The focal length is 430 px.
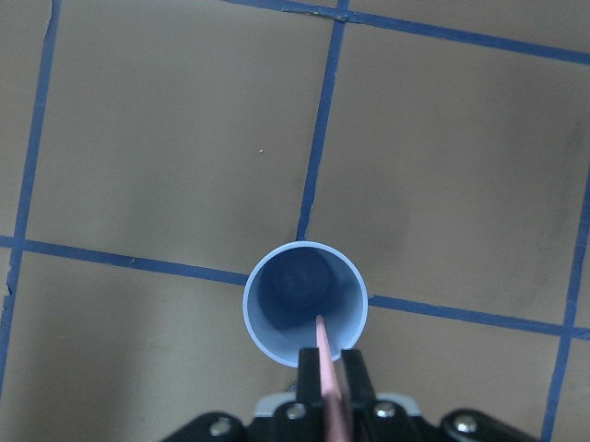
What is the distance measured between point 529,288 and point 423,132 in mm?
166

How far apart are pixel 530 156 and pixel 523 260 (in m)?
0.091

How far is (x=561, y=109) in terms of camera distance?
0.371 m

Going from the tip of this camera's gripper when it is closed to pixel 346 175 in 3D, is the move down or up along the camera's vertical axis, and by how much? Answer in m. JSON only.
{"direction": "up", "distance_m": 0.097}

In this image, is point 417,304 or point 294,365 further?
point 417,304

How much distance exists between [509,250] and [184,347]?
296mm

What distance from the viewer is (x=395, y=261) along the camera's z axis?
0.373 metres

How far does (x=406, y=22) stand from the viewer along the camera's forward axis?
368mm

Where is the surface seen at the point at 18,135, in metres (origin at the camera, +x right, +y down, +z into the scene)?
(-0.240, -0.074, 0.368)

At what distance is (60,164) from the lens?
369mm

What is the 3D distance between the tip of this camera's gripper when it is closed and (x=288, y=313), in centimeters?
19.9

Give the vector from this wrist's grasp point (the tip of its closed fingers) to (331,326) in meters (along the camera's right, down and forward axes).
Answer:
(0.014, 0.021, 0.159)

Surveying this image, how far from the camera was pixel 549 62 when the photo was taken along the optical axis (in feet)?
1.214

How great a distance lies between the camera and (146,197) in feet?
1.215

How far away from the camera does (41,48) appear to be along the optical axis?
366 mm

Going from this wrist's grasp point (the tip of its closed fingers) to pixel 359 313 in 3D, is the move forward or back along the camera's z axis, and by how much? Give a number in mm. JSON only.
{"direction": "forward", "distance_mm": 115}

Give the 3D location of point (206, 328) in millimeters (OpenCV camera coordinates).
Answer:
(-79, 94, 374)

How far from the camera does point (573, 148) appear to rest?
37.2 centimetres

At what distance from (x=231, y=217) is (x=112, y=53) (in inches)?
6.85

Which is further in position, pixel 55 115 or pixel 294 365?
pixel 55 115

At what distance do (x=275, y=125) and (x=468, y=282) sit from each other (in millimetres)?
217

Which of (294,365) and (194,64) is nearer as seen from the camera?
(294,365)

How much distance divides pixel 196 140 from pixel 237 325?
0.539ft

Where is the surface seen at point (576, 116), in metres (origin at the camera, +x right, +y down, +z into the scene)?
(0.243, -0.091, 0.371)

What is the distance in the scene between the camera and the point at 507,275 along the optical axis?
375 millimetres
